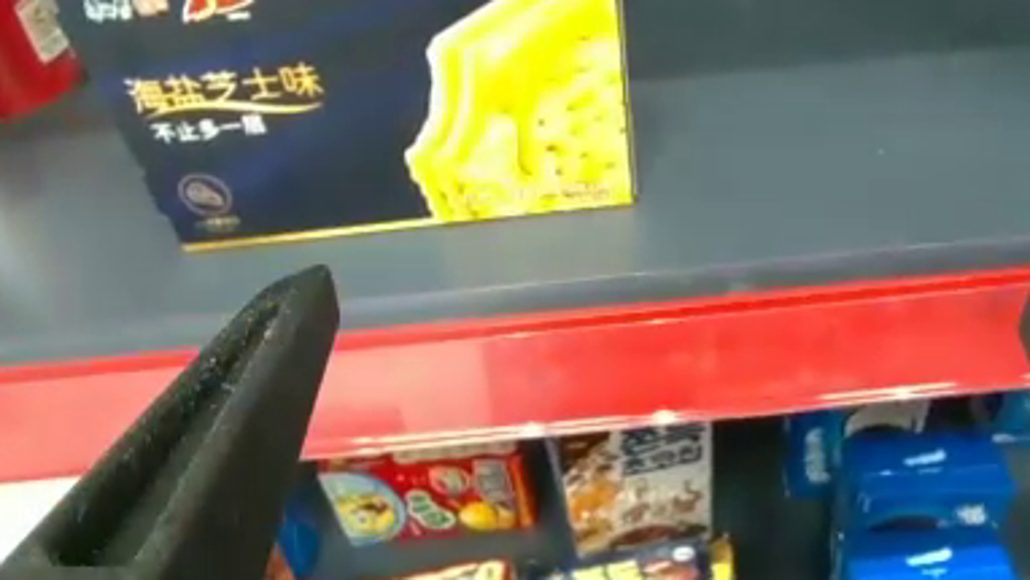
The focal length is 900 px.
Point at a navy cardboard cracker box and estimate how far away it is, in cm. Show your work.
Pixel: (368, 58)
Endpoints: (92, 72), (624, 20)
Size in the image = √((624 − 92)² + (72 − 20)²) = 535 px
Actual size ≈ 15.8 cm
Depth = focal length × actual size / size in the image = 900 × 15.8 / 535 = 26.6 cm
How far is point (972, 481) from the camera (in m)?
0.54
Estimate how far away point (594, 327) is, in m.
0.28
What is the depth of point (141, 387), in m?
0.29
